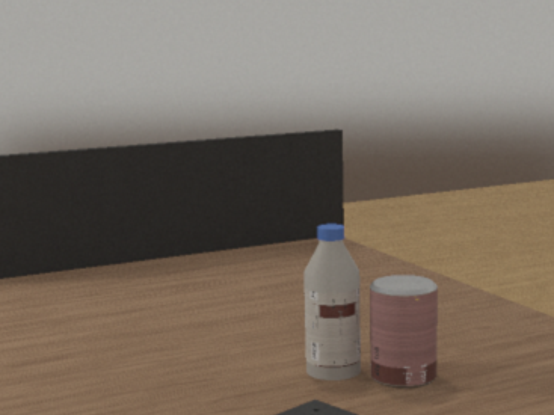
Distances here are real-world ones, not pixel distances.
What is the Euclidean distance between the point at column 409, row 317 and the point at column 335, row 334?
About 90 millimetres
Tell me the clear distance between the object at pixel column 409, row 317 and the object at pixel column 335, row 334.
About 14 millimetres
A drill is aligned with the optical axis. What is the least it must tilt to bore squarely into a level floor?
About 80°
